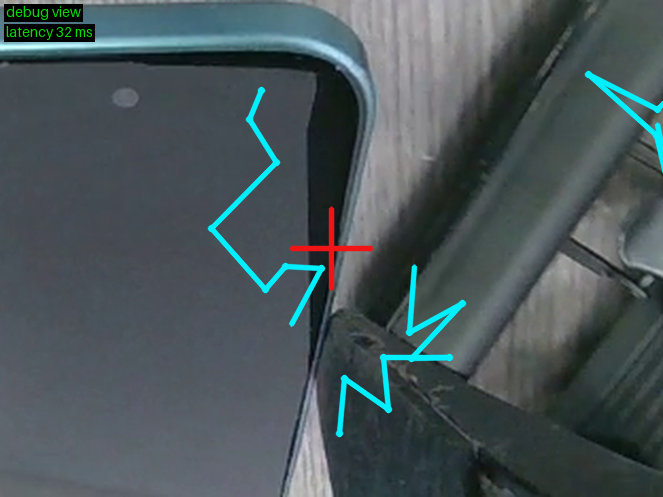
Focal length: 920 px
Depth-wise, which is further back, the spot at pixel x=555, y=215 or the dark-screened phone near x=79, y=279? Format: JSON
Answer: {"value": "spot at pixel x=555, y=215"}
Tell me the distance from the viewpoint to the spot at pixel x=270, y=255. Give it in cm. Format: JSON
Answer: {"value_cm": 12.5}
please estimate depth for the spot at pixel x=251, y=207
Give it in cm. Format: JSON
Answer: {"value_cm": 11.6}
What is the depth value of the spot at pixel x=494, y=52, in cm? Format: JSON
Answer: {"value_cm": 21.2}
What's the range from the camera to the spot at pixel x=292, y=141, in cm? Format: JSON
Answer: {"value_cm": 10.7}
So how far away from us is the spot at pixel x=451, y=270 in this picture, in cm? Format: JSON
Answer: {"value_cm": 20.9}
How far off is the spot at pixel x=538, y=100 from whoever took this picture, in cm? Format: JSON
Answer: {"value_cm": 20.1}
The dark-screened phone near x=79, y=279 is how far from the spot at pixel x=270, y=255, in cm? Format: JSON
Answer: {"value_cm": 2.7}
